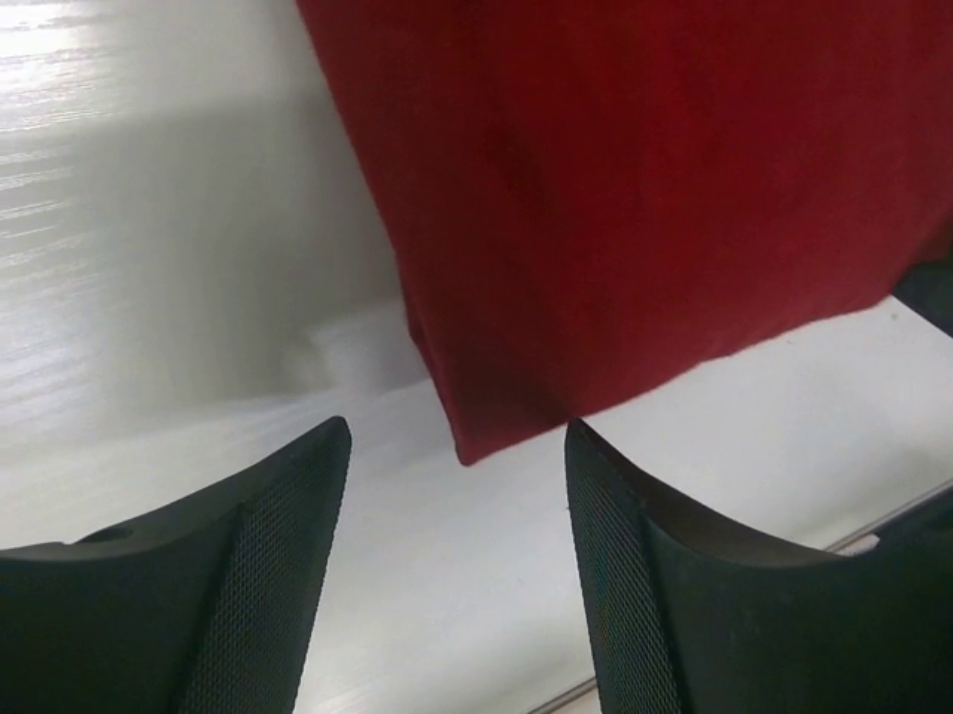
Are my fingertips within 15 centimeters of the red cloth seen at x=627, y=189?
yep
